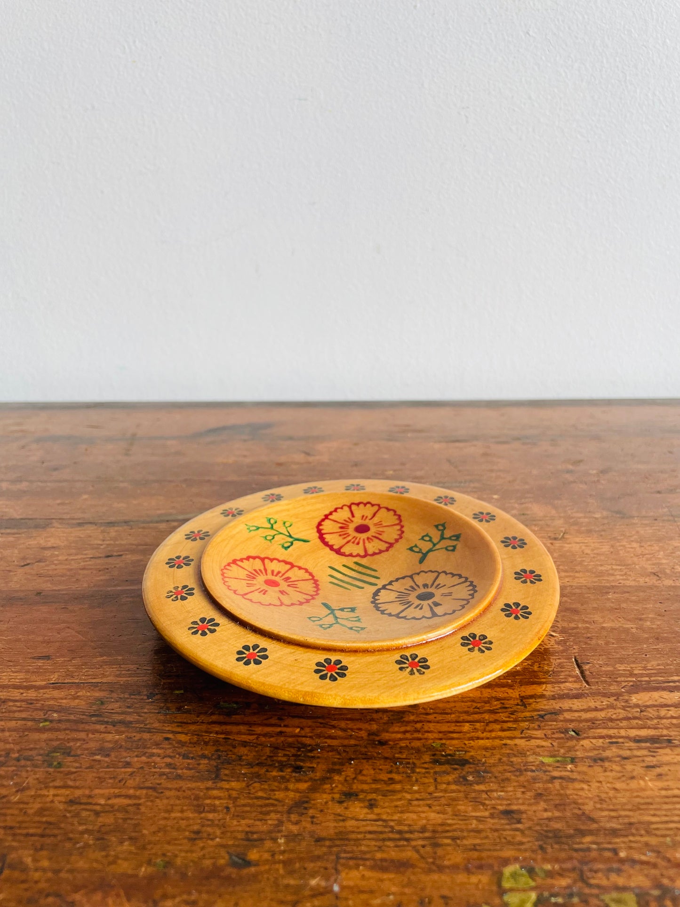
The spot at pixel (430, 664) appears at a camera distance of 328 mm.
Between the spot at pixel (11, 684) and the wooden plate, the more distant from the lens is the wooden plate.
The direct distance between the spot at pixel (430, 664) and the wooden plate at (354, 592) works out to 95 mm.
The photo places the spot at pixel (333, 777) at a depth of 315 mm.
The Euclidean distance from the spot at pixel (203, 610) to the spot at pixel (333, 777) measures 78 mm.
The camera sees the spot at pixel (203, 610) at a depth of 359 mm.
